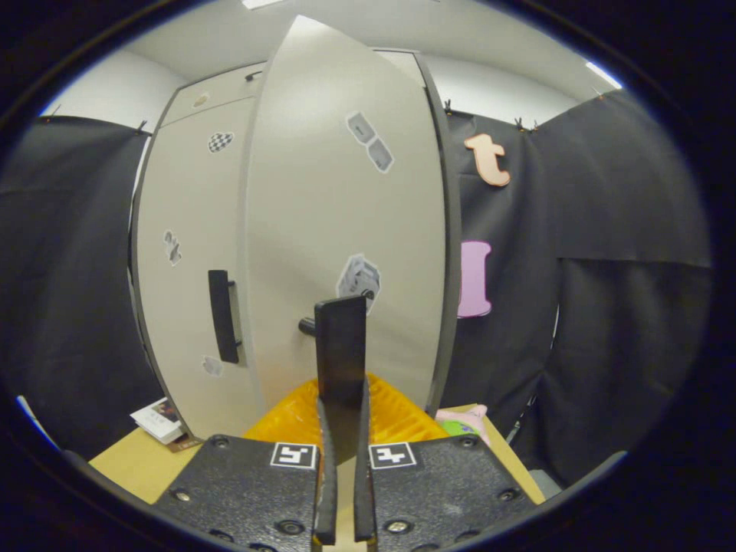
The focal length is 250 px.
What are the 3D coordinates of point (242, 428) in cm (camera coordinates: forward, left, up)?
(34.9, 23.9, -34.5)

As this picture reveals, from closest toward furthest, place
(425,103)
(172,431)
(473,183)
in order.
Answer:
(425,103), (172,431), (473,183)

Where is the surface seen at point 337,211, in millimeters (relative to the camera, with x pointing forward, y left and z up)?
(274, 34, 85)

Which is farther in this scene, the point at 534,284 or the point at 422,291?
the point at 534,284

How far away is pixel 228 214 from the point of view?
29.7 cm

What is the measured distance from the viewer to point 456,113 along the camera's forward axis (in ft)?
2.845

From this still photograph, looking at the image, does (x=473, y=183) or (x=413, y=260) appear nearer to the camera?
(x=413, y=260)

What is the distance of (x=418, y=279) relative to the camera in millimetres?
298

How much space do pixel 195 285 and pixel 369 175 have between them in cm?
30.3

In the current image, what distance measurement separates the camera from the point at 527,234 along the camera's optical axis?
2.829 feet

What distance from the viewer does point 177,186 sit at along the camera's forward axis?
283 millimetres

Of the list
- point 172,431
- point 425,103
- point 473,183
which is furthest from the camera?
point 473,183

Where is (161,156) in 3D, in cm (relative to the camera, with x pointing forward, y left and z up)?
(27.3, 36.5, 25.4)

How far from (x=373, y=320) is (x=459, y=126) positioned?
1.092 metres

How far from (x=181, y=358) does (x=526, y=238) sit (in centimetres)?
118.3

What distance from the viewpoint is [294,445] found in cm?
6.1

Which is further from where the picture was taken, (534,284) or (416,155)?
(534,284)

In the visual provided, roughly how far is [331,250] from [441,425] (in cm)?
67.9

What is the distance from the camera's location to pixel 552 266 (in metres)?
0.856

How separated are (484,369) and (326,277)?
96.9 centimetres

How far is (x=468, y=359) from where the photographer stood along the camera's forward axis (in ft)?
3.012

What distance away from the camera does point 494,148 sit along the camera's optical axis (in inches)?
33.22

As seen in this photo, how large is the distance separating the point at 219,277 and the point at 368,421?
0.277 metres
